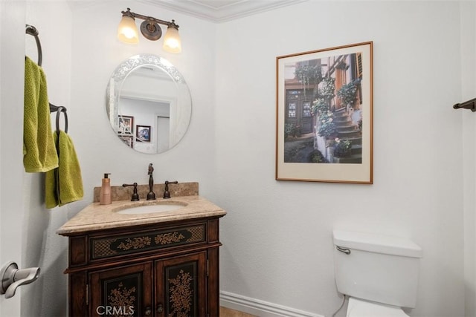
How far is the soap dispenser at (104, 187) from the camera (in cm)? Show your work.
Edge pixels: (105, 173), (105, 205)
Real span ~ 21.3 cm
Span in pixels = 205 - 173 = 32 px
Focal length ~ 220 px
Distance from the camera = focal length * real span / span in pixels = 220 * 21.3 / 32 = 146.4 cm
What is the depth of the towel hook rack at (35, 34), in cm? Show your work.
Edge pixels: (25, 24), (42, 66)
Real span ~ 17.5 cm
Span in pixels = sqrt((42 - 25)**2 + (66 - 24)**2) = 45 px
Distance from the camera = focal length * real span / span in pixels = 220 * 17.5 / 45 = 85.6 cm
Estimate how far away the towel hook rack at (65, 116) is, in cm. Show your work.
Edge pixels: (64, 106), (65, 133)
Real span ~ 13.4 cm
Span in pixels = sqrt((65 - 64)**2 + (133 - 106)**2) = 27 px
Distance from the camera = focal length * real span / span in pixels = 220 * 13.4 / 27 = 109.2 cm
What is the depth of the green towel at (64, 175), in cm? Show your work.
Edge pixels: (62, 130), (62, 206)
Real span ~ 38.6 cm
Span in pixels = 206 - 130 = 76 px
Distance from the camera = focal length * real span / span in pixels = 220 * 38.6 / 76 = 111.7 cm
